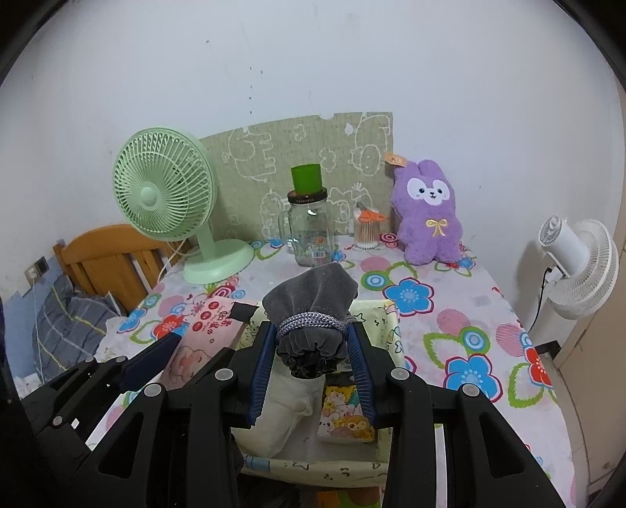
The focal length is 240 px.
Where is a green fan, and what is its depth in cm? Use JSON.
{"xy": [166, 192], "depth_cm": 31.6}
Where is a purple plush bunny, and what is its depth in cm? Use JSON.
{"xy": [429, 219], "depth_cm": 39.5}
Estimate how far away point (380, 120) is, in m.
0.421
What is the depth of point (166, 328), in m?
0.349
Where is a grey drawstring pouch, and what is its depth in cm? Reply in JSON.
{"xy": [311, 309], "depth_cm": 11.6}
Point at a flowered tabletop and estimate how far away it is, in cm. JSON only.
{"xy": [450, 313], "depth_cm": 30.7}
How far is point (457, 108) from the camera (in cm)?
36.9
